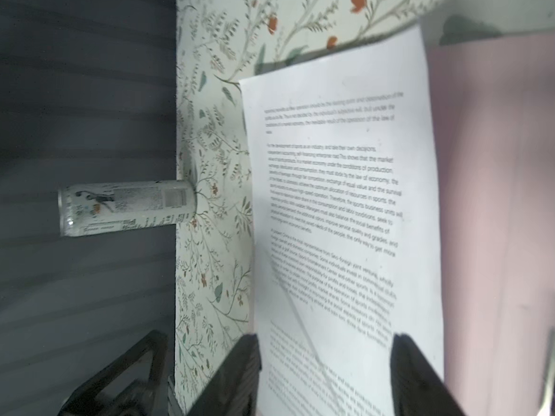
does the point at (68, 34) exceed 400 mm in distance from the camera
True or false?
true
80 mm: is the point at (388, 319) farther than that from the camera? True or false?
true
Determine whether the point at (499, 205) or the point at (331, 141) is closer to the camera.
the point at (499, 205)
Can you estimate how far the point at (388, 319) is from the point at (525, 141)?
120 mm
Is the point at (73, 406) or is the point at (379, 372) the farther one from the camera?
the point at (73, 406)
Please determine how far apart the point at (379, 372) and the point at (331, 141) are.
142 mm
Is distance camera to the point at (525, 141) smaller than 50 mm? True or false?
false
